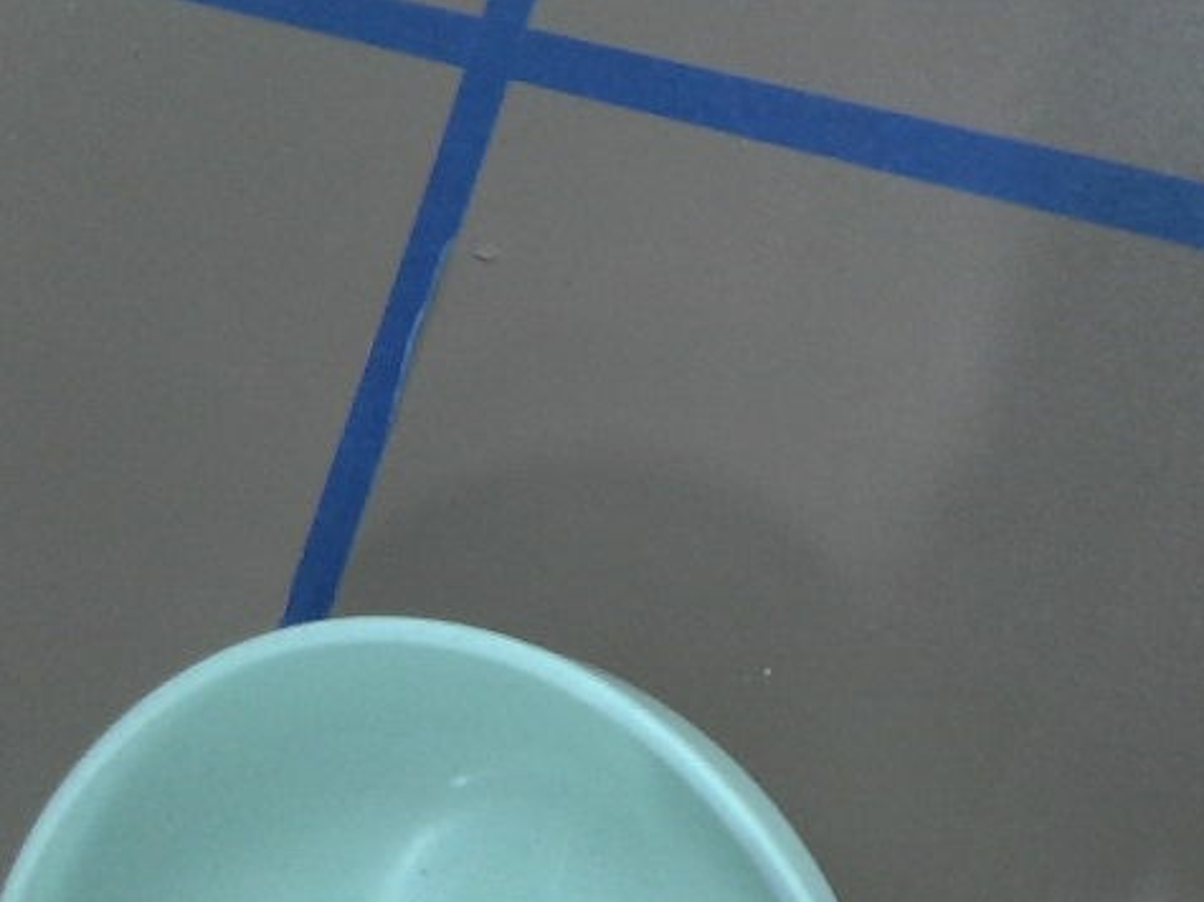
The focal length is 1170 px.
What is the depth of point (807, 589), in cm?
19.5
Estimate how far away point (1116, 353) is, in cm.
18.4
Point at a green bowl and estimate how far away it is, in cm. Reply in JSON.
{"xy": [416, 890], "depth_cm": 19.9}
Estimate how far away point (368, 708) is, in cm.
18.1
